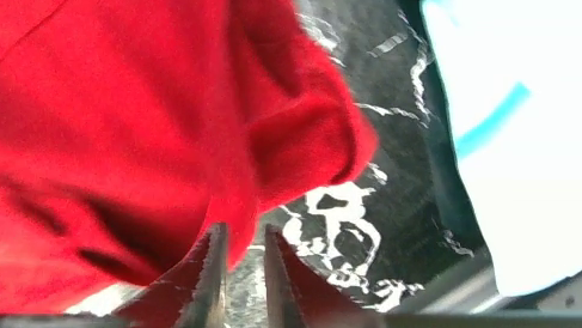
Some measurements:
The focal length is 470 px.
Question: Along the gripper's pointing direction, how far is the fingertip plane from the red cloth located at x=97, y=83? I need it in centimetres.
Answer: 6.0 centimeters from the fingertips.

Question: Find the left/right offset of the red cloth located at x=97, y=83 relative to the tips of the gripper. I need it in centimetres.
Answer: Looks like 5.6 centimeters left.

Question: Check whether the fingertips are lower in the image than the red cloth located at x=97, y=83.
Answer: Yes.

